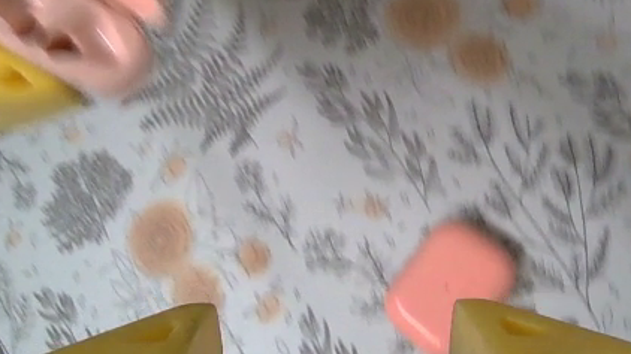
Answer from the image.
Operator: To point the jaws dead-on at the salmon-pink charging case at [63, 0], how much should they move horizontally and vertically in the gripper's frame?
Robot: left 6.7 cm and up 3.4 cm
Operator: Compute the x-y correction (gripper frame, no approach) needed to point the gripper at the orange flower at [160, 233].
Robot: left 9.5 cm and down 13.4 cm
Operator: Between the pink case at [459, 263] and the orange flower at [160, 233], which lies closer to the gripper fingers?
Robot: the pink case
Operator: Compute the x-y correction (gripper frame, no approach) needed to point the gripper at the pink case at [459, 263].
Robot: right 5.9 cm and down 10.6 cm
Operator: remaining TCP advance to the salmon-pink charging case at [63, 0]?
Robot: 7.4 cm
